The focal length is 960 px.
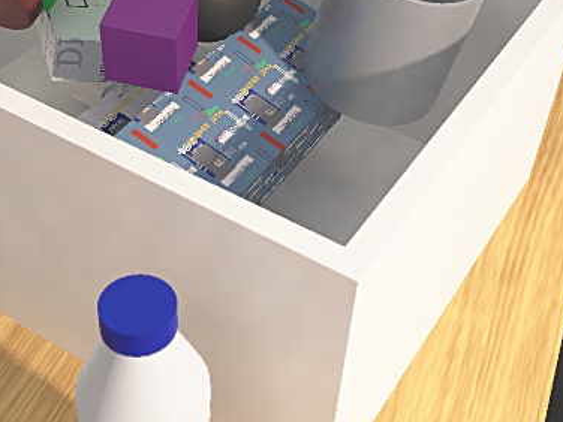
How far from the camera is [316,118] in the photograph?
584mm

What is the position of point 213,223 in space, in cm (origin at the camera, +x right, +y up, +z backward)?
(-2.9, -0.5, -40.7)

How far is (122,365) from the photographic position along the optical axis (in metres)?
0.368

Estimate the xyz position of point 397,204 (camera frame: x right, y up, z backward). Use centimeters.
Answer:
(5.0, 0.3, -41.1)

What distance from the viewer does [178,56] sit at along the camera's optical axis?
1.737 ft

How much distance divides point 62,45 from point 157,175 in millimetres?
211

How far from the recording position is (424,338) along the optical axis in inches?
22.55

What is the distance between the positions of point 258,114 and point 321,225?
10.9cm

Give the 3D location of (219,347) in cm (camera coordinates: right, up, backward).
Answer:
(-3.0, -6.6, -46.3)

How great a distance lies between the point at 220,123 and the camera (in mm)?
546

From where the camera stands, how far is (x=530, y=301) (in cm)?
60.2

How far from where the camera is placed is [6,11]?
595 millimetres

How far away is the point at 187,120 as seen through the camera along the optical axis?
0.540m

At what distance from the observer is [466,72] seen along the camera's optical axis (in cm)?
64.4
